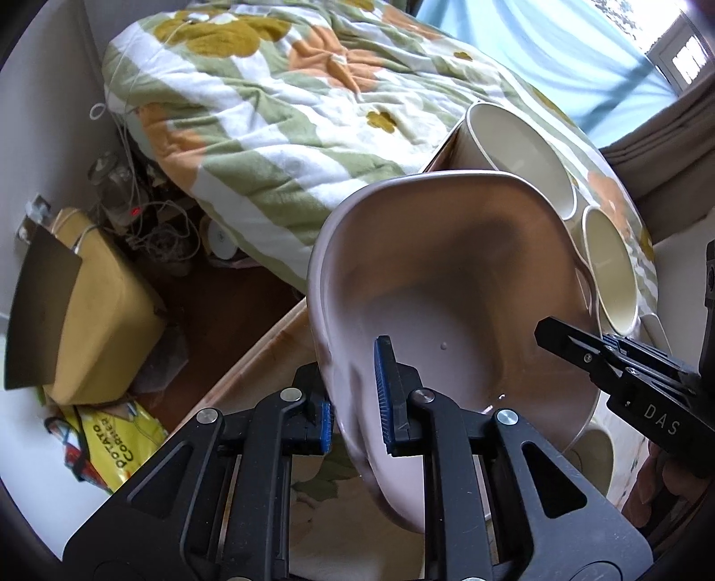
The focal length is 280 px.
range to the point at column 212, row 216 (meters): 0.443
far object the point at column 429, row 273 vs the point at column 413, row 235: point at column 429, row 273
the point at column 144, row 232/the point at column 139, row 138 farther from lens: point at column 144, row 232
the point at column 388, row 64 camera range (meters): 0.549
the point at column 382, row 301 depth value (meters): 0.147
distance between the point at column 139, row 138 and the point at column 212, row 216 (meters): 0.304
